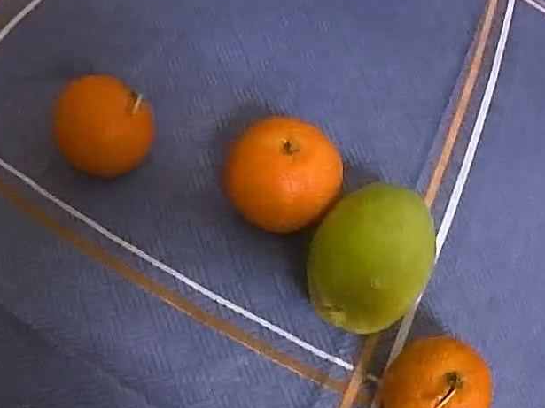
In this photo, the way the green fruit at (372, 252) must go, left or right, to reach the orange fruit at (284, 169) is left.
Vertical direction in the photo, the orange fruit at (284, 169) to the green fruit at (372, 252): down.
